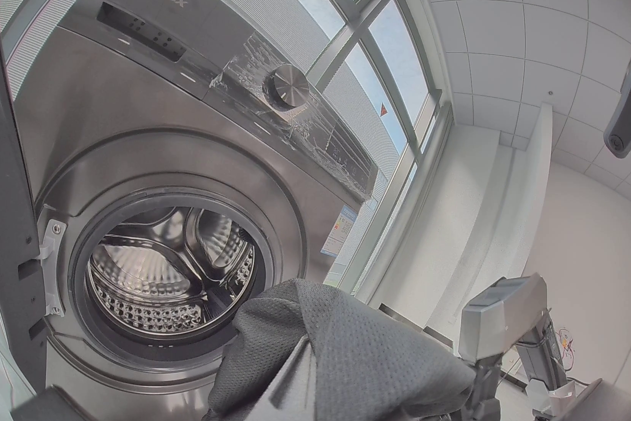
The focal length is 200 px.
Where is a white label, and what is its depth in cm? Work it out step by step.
Location: (336, 237)
Endpoints: (328, 254), (351, 209)
Span in the image = sqrt((351 - 328)^2 + (254 - 209)^2) = 51 px
Real span: about 11.1 cm
Depth = focal length * real span / span in the image = 200 * 11.1 / 51 = 43.5 cm
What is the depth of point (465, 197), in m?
2.15
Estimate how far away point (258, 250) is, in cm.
32.1
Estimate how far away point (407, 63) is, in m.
1.54
